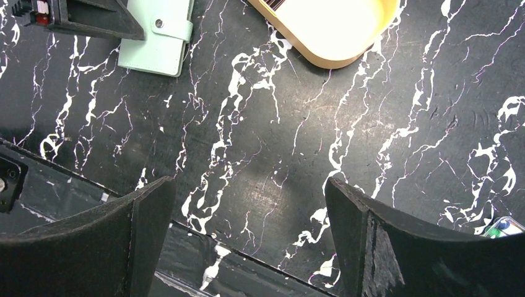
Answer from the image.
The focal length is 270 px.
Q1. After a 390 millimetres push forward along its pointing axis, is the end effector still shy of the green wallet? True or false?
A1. false

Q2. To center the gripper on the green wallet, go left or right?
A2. left

